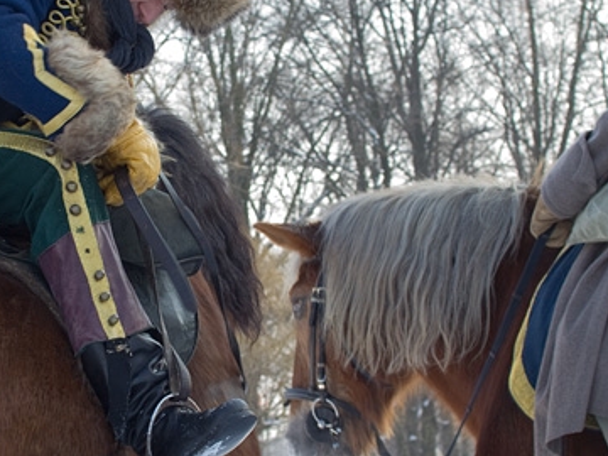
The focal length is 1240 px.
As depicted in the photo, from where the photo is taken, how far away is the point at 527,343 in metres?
3.72

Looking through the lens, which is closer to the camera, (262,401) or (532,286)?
(532,286)

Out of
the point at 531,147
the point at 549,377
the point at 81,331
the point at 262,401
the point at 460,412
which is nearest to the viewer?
the point at 81,331

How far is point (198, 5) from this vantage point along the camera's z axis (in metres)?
3.28

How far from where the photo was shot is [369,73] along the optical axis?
25.5m

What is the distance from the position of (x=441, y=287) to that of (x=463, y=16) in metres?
21.9

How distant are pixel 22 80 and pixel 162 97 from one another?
1919cm

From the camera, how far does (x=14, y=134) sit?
2980mm

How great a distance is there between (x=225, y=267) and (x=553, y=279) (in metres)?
0.96

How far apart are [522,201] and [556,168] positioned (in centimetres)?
37

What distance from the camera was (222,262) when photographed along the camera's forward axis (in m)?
3.75

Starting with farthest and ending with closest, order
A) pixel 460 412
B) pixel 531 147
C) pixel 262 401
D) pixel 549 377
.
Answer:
pixel 531 147, pixel 262 401, pixel 460 412, pixel 549 377

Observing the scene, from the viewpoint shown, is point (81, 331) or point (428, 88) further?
point (428, 88)

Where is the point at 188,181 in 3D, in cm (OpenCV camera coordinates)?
(-35, -14, 375)

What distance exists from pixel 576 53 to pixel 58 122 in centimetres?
2235

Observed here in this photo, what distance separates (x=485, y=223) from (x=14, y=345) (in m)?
1.89

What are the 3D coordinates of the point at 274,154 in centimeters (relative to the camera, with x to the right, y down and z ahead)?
(-58, -143, 2422)

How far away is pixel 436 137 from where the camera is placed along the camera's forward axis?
82.6ft

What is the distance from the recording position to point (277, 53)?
968 inches

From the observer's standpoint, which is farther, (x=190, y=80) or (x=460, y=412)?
(x=190, y=80)

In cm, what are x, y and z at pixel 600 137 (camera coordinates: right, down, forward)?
(83, -26, 365)

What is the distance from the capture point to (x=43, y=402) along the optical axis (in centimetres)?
275

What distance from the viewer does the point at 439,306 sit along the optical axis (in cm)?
408
